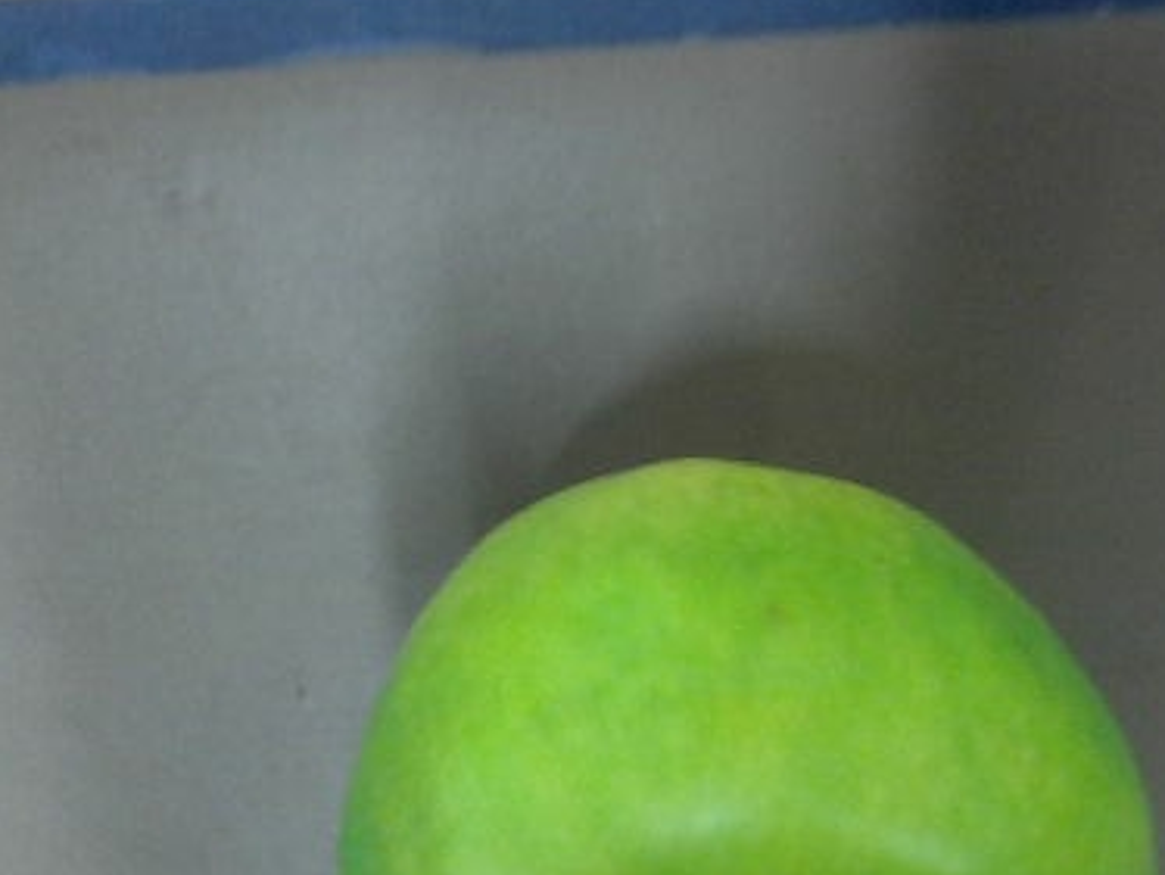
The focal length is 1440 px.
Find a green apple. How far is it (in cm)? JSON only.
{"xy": [752, 867], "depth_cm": 11.5}
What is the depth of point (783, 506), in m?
0.132
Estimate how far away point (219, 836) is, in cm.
20.6
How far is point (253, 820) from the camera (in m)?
0.205
